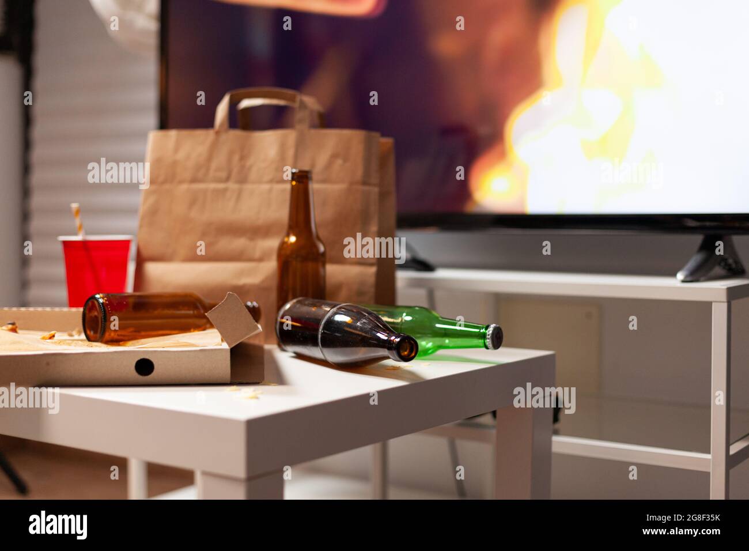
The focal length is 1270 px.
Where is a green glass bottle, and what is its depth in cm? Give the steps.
Pixel: (437, 328)
Edges: (362, 304), (500, 343)
Apparent span = √((500 - 362)² + (343 - 304)²) = 143 px
Real span ≈ 16.7 cm
Depth = focal length · real span / apparent span = 1270 · 16.7 / 143 = 148.3 cm
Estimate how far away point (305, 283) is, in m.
1.66
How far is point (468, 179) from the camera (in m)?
2.06
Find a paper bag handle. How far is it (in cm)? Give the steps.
Pixel: (269, 99)
Edges: (218, 104), (319, 105)
Apparent span = √((319 - 218)² + (105 - 104)²) = 101 px
Real span ≈ 14.5 cm
Depth = focal length · real span / apparent span = 1270 · 14.5 / 101 = 182.3 cm
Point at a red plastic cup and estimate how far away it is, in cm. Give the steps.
Pixel: (95, 265)
Edges: (67, 290), (131, 236)
Apparent span = √((131 - 67)² + (290 - 236)²) = 84 px
Real span ≈ 11.2 cm
Depth = focal length · real span / apparent span = 1270 · 11.2 / 84 = 169.3 cm
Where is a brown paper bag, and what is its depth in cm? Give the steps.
Pixel: (252, 199)
Edges: (142, 216), (393, 194)
Apparent span = √((393 - 142)² + (216 - 194)²) = 252 px
Real span ≈ 34.8 cm
Depth = focal length · real span / apparent span = 1270 · 34.8 / 252 = 175.4 cm
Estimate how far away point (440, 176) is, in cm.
209.2
